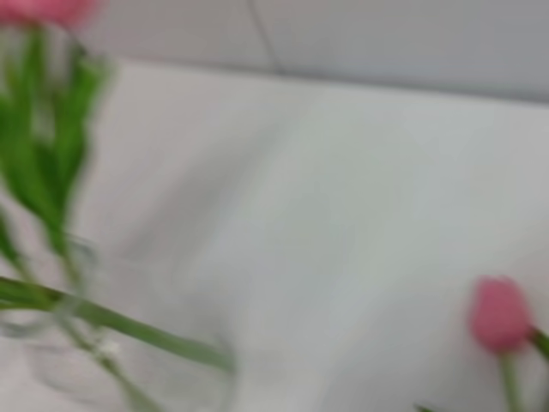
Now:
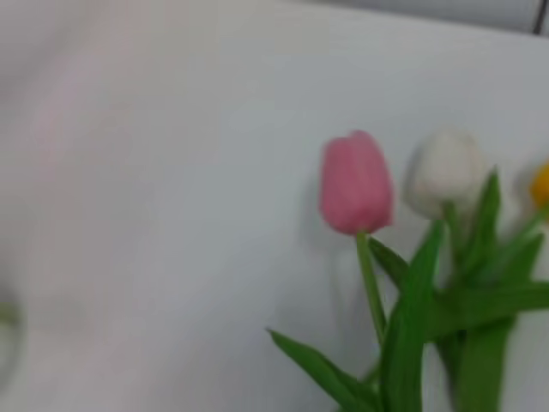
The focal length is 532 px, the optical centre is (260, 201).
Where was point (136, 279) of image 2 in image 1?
[323, 339]
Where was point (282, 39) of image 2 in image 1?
[442, 126]
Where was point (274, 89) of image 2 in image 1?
[436, 173]
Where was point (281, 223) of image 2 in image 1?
[446, 297]
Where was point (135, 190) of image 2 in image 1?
[318, 263]
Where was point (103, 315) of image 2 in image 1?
[298, 368]
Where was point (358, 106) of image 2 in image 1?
[518, 188]
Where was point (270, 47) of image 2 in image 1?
[431, 134]
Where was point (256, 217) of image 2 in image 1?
[422, 291]
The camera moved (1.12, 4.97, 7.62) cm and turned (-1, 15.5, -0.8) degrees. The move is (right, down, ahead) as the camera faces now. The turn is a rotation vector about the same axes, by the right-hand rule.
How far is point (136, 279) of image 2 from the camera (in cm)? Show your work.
Same point in image 1: (323, 339)
Lens distortion: small
Without the rotation = (323, 339) rotated by (1, -15.5, 0.8) degrees = (176, 330)
Shift in y = 330 - 279 = 51 px
Pixels from centre = 330 - 201 = 129 px
Depth = (focal length * move down - pixels from centre * move ahead) / shift = (532 * 4.97 - 129 * 7.62) / 51 = (2644.04 - 982.98) / 51 = 1661.06 / 51 = 32.6 cm
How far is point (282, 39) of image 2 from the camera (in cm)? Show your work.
Same point in image 1: (442, 126)
Lens distortion: small
Without the rotation = (442, 126) rotated by (1, -15.5, 0.8) degrees = (293, 122)
Shift in y = 122 - 39 = 83 px
Pixels from centre = 122 - 201 = -79 px
Depth = (focal length * move down - pixels from centre * move ahead) / shift = (532 * 4.97 - (-79) * 7.62) / 83 = (2644.04 - (-601.98)) / 83 = 3246.02 / 83 = 39.1 cm
